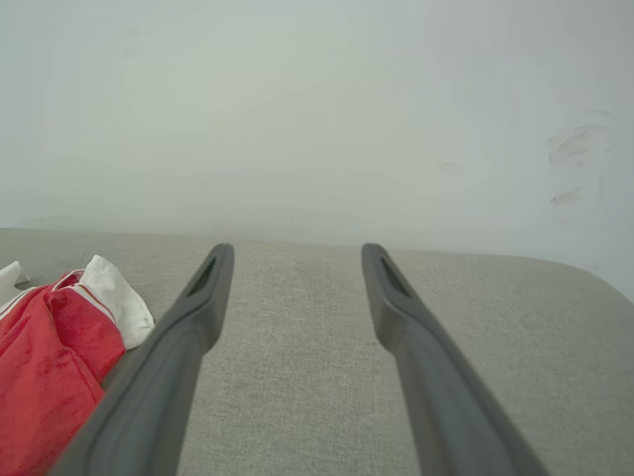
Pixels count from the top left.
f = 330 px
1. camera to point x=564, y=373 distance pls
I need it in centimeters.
28.6 centimeters
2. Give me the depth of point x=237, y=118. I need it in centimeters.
55.5 centimeters
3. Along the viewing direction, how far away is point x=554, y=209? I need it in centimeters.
59.4 centimeters
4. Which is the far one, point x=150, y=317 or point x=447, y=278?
point x=447, y=278
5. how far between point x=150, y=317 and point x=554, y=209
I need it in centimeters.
66.8 centimeters
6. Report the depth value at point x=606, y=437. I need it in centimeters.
24.0 centimeters
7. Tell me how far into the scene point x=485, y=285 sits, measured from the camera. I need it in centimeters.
38.8 centimeters
